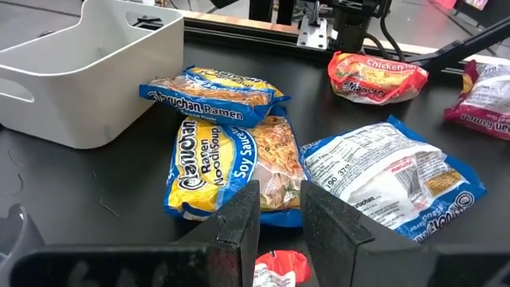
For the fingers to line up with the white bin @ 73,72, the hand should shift 14.6cm to the left.
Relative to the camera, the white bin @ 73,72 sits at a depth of 18.8cm.
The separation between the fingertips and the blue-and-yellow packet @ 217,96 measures 15.6cm.
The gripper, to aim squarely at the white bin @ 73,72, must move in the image up.
